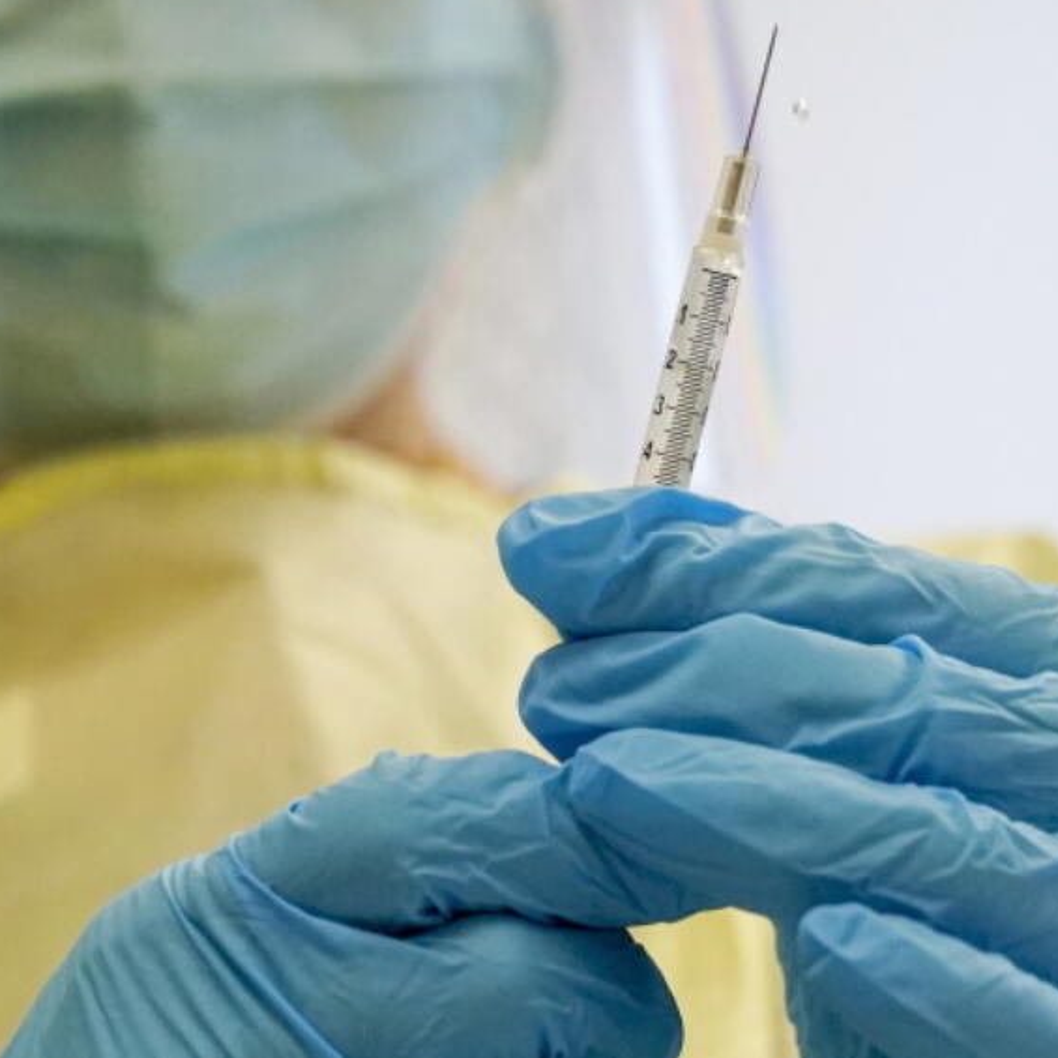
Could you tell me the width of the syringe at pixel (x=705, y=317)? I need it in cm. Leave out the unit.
0.6
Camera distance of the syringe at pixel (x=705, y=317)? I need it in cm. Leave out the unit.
35.2
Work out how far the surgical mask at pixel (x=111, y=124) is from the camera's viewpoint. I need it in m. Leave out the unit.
0.484
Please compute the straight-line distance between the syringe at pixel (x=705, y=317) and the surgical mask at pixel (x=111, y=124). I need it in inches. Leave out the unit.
6.2
